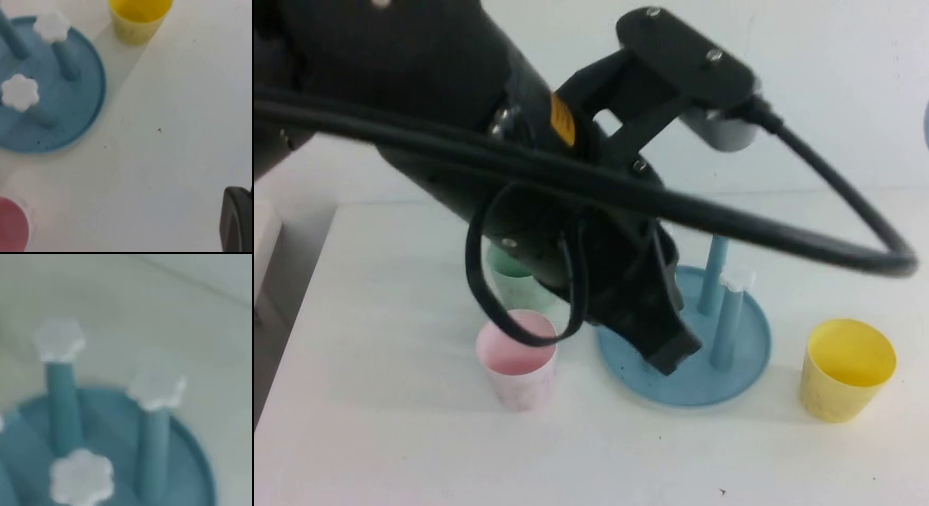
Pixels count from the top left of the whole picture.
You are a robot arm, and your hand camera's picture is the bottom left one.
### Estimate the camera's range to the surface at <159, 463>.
Approx. 17.5 in

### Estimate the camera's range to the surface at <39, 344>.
Approx. 15.8 in

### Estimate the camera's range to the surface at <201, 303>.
Approx. 24.1 in

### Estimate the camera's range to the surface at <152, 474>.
Approx. 17.9 in

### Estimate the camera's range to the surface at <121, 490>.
Approx. 19.5 in

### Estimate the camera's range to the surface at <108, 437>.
Approx. 20.5 in

